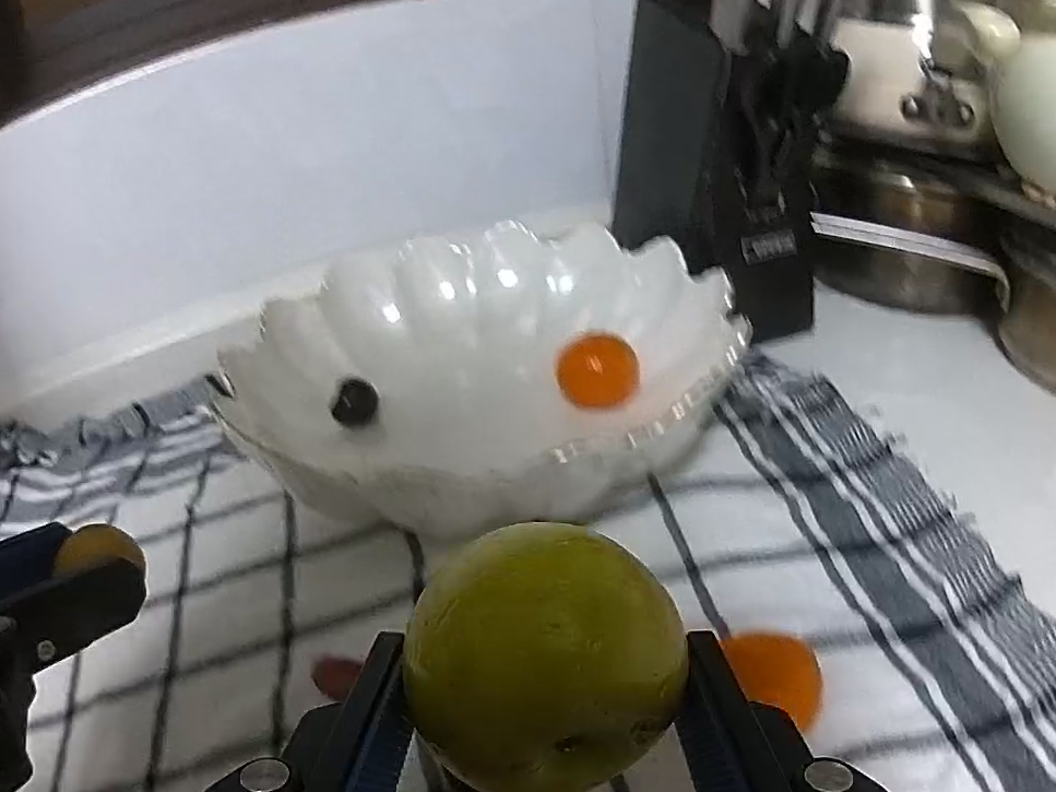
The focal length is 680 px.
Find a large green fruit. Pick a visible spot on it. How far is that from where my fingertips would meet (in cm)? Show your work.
Where the fingertips would meet: pixel (551, 652), depth ≈ 12.9 cm
Large green fruit: pixel (544, 660), depth ≈ 9.4 cm
Forward = object depth − fingertip depth = 9.4 − 12.9 = -3.5 cm
Right of the fingertips ≈ -0.1 cm
Down from the fingertips ≈ -0.9 cm
Straight-line distance = √(forward² + right² + down²) = √((-3.5)² + (-0.1)² + (-0.9)²) = 3.6 cm
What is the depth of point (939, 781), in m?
0.186
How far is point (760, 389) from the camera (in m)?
0.382
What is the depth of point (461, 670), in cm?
9.7
